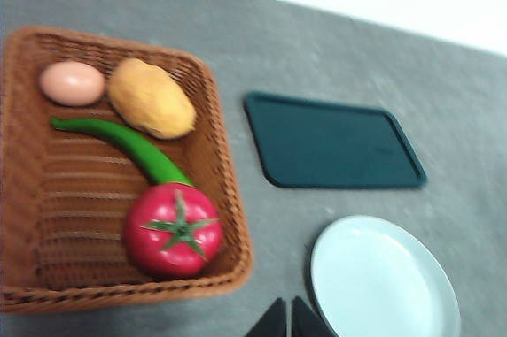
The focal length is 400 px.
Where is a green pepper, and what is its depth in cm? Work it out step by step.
Location: (128, 148)
Endpoints: (75, 118), (190, 182)
Size in the image = √((190 - 75)² + (182 - 118)²) = 132 px
Physical size ≈ 13.1 cm
Distance = focal length × physical size / size in the image = 400 × 13.1 / 132 = 39.7 cm
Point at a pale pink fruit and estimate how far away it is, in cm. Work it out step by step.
Location: (73, 82)
Endpoints: (72, 61), (72, 106)
Size in the image = 106 - 61 = 45 px
Physical size ≈ 4.3 cm
Distance = focal length × physical size / size in the image = 400 × 4.3 / 45 = 38.2 cm
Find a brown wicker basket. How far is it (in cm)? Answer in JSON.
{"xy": [228, 233], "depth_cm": 36.2}
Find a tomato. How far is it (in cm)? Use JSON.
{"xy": [172, 233], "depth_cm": 31.3}
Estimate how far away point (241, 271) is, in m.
0.335
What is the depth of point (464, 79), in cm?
89.6
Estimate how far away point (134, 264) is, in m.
0.324
